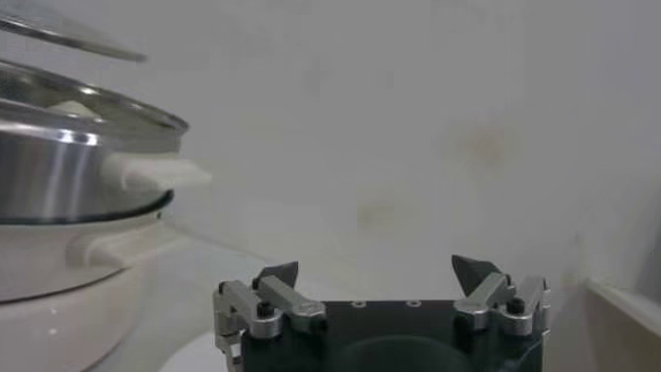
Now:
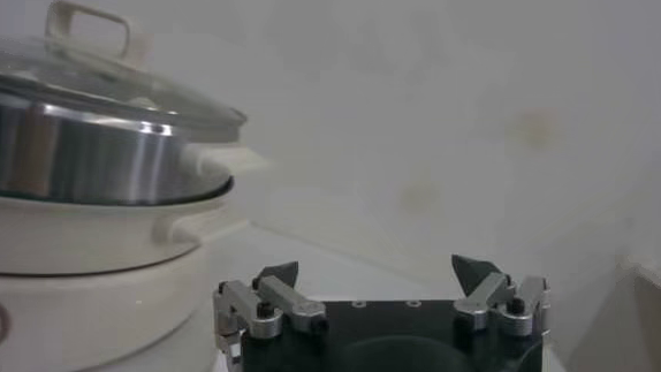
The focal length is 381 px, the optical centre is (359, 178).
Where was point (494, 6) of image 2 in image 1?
[452, 23]
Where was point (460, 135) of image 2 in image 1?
[418, 149]
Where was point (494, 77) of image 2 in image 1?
[452, 93]
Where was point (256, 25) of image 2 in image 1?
[210, 31]
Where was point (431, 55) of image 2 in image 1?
[390, 69]
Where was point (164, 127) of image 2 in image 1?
[88, 136]
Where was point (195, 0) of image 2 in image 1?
[144, 2]
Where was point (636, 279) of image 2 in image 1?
[586, 293]
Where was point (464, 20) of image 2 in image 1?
[423, 35]
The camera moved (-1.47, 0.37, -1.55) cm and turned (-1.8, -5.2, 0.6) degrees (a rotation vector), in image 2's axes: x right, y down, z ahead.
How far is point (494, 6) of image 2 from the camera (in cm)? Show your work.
Same point in image 1: (452, 23)
Lens distortion: small
Corrected for the turn = (452, 23) rotated by (1.8, 5.2, -0.6) degrees = (489, 3)
Shift in x = 489 - 494 = -5 px, too small to triangulate
Depth by eye ≈ 61.3 cm
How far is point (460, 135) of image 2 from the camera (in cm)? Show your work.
Same point in image 1: (418, 149)
Lens distortion: small
Corrected for the turn = (418, 149) rotated by (1.8, 5.2, -0.6) degrees = (454, 135)
Shift in x = 454 - 460 = -6 px, too small to triangulate
Depth by eye ≈ 64.4 cm
